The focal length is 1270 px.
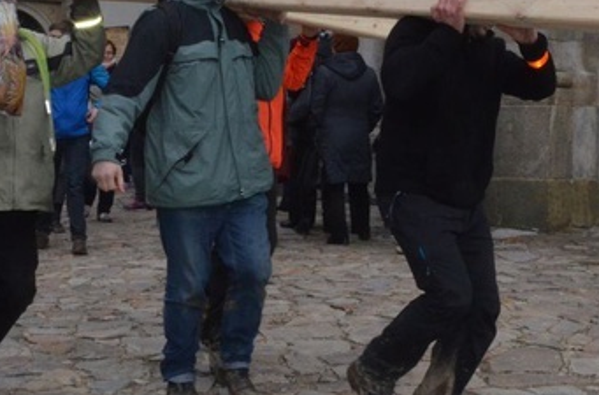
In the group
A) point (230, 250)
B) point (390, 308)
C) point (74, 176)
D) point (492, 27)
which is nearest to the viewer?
point (492, 27)

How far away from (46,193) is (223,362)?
0.99 metres

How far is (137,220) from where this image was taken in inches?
480

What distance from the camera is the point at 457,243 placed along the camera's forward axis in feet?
14.3

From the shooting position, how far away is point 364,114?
10185 mm

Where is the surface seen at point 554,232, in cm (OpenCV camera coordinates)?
(219, 30, 1088)

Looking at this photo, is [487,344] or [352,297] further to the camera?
[352,297]

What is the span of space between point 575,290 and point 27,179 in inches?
170

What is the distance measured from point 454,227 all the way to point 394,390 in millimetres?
893

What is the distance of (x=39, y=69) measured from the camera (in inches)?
189

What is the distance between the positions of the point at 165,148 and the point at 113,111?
1.01 ft

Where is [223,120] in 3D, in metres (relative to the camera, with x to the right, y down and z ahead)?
(-0.28, -0.29, 4.74)

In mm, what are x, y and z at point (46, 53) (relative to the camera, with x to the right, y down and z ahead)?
(-981, -559, 4899)

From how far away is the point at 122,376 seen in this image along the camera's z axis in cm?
557

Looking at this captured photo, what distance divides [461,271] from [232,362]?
117 centimetres

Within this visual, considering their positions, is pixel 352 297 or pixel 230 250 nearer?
pixel 230 250

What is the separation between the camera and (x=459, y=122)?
428 centimetres

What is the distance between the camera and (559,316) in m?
7.01

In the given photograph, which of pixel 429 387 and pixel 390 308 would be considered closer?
pixel 429 387

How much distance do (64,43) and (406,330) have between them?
1.82 meters

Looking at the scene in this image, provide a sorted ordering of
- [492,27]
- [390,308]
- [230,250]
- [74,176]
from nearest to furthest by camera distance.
[492,27] → [230,250] → [390,308] → [74,176]

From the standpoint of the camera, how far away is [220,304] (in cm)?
563

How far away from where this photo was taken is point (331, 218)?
10254mm
